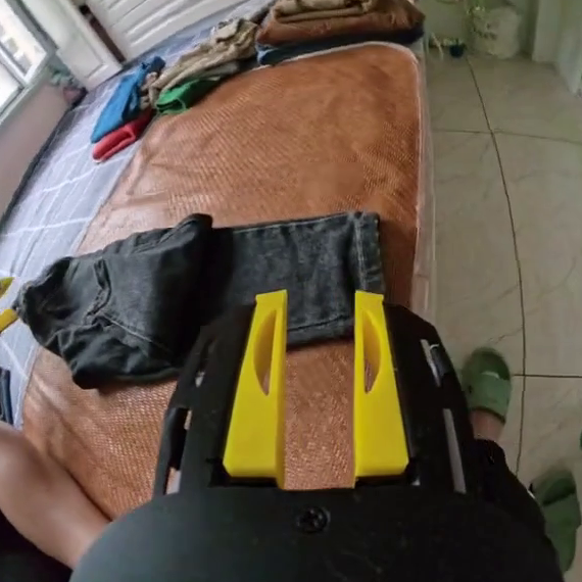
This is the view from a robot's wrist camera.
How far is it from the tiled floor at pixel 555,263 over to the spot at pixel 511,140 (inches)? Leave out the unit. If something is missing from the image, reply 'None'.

23.6

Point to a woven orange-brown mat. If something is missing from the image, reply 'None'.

289,142

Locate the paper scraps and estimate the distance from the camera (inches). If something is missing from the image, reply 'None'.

None

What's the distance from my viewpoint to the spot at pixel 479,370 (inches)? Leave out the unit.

24.8

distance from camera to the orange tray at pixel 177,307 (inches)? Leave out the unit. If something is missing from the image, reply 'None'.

None

